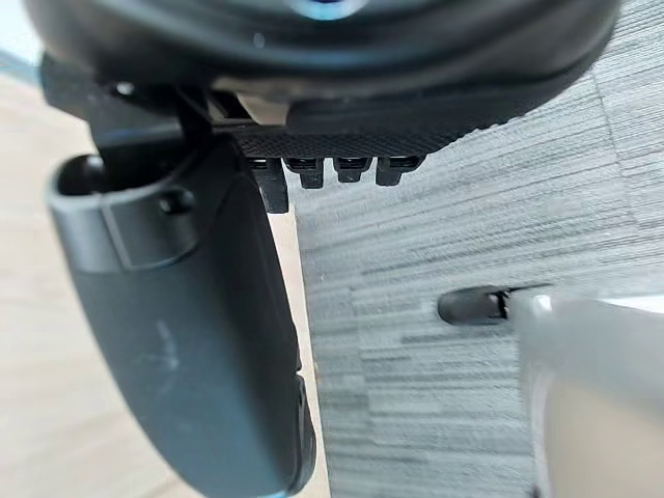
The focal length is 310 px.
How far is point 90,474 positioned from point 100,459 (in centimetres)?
1.4

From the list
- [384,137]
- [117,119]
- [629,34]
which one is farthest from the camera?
[629,34]

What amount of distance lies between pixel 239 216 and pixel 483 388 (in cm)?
60.6

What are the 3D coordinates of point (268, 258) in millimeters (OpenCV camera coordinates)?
(-16, 1, 70)

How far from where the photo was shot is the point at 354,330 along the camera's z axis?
66.0cm

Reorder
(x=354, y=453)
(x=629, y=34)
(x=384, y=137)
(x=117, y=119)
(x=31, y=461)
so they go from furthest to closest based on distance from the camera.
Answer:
1. (x=354, y=453)
2. (x=629, y=34)
3. (x=31, y=461)
4. (x=384, y=137)
5. (x=117, y=119)

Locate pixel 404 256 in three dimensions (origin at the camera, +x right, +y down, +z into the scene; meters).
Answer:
(0.132, 0.008, 0.622)

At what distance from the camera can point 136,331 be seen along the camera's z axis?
55 mm

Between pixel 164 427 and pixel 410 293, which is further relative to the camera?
pixel 410 293

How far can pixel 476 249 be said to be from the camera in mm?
562

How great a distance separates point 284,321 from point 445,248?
0.554 m

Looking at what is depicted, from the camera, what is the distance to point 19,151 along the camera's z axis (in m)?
0.300

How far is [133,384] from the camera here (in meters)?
0.062

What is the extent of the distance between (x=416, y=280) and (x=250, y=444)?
564 millimetres

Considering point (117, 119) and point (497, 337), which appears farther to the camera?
point (497, 337)

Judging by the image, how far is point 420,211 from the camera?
61.2 cm

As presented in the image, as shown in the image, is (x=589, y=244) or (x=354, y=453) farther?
(x=354, y=453)

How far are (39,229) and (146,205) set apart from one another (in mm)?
373

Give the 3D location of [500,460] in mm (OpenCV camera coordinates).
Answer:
(274, 350, 524)

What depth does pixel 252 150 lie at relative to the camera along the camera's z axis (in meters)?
0.086

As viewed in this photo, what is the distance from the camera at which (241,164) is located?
6.3cm

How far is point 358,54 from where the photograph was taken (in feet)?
0.152

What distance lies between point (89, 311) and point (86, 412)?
1.189ft
